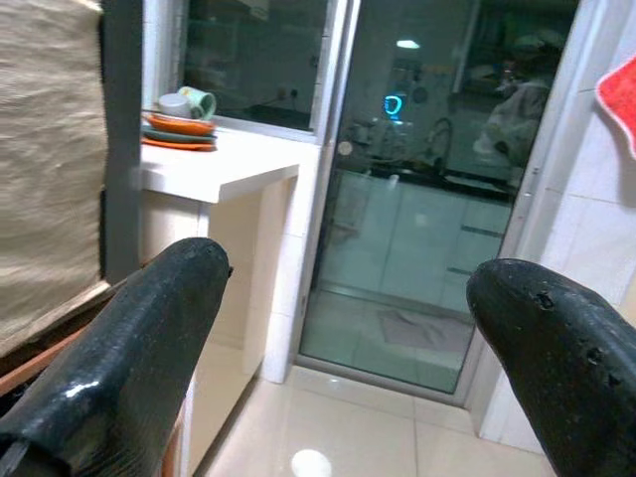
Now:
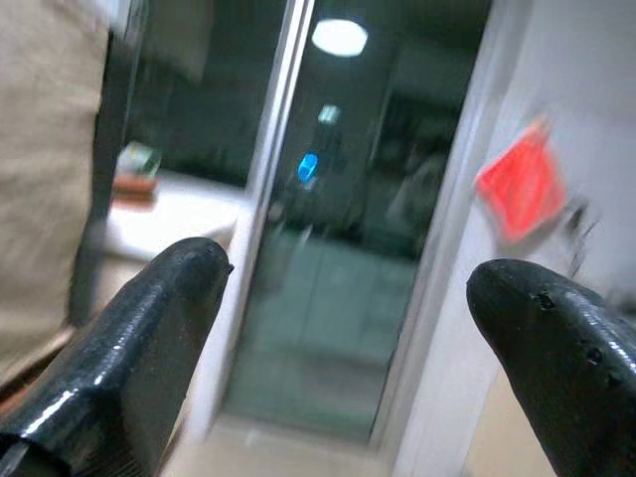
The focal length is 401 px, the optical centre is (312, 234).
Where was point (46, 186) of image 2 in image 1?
[43, 115]
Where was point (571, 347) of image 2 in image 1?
on the gripper
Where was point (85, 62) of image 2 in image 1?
out of view
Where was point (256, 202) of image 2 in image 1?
[322, 139]
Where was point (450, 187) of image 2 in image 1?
[559, 104]
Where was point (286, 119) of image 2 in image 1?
[352, 40]
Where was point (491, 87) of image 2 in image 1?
out of view
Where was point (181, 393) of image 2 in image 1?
on the gripper
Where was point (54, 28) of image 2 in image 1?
out of view
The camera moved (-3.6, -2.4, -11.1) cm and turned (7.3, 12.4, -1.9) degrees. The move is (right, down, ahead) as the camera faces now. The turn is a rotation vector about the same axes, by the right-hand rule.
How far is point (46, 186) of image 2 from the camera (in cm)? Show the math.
Same point in image 1: (43, 115)
Lens distortion: small
Corrected for the turn = (43, 115) rotated by (-7.3, -12.4, 1.9) degrees = (-89, 140)
Disparity in x = -89 - 46 = -135 px
Pixels from centre = -89 - 312 = -401 px
Depth = (focal length × move right - pixels from centre × move ahead) / disparity = (401 × (-3.6) - (-401) × (-11.1)) / (-135) = (-1443.6 - 4451.1) / (-135) = -5894.7 / (-135) = 43.7 cm
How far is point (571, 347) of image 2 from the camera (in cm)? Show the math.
Same point in image 1: it moves with the camera, so can't triangulate
Estimated depth ≈ 6.6 cm
